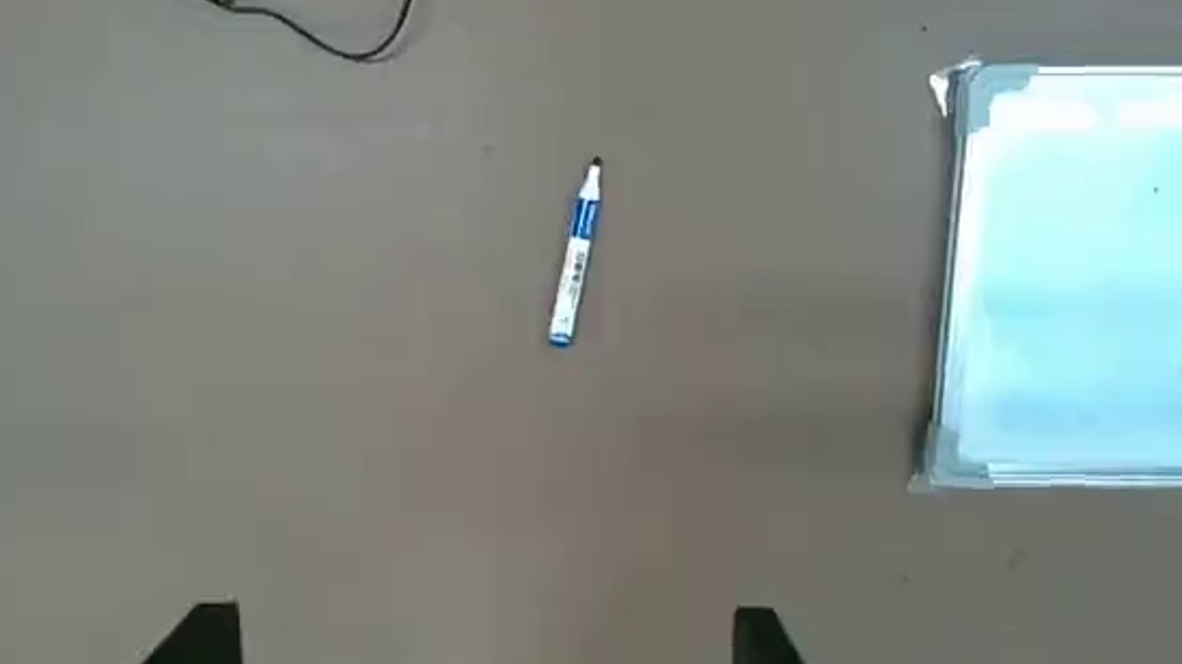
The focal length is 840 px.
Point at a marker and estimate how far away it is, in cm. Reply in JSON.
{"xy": [587, 201], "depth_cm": 58.9}
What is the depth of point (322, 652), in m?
0.670
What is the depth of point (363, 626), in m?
0.664
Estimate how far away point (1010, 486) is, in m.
0.609
